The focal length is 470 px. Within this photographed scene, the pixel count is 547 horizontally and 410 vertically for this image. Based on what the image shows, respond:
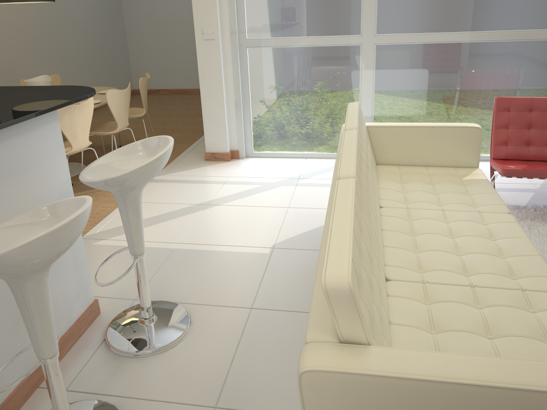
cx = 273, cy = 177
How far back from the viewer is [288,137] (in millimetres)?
5136

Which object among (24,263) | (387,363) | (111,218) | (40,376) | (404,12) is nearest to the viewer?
(387,363)

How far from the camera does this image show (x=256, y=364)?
2.23 meters

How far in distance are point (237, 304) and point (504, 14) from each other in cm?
364

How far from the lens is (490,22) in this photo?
4.41 metres

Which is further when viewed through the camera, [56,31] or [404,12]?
[56,31]

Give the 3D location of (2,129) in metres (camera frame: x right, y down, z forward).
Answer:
(-1.09, -0.19, 1.91)

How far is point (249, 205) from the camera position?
13.2 ft

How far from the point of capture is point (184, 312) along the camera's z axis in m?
2.58

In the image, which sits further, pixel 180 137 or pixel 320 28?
pixel 180 137

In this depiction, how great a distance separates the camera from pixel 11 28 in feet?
20.4

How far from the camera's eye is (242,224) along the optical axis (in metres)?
3.66

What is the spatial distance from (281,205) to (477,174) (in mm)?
1545

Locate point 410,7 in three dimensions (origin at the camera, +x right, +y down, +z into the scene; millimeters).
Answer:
(1299, -1607, 4485)

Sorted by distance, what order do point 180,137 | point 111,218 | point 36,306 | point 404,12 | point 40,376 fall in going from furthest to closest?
point 180,137 > point 404,12 > point 111,218 > point 40,376 > point 36,306

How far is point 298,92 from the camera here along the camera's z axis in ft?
16.2

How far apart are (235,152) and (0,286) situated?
3449 mm

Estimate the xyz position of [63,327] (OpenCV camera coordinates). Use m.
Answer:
(-1.04, 0.74, 2.34)

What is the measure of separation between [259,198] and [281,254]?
1016mm

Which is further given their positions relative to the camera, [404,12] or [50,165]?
[404,12]

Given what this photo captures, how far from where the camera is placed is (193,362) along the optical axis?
2255 millimetres

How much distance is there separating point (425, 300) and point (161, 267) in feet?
5.89

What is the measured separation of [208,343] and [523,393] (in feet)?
5.30
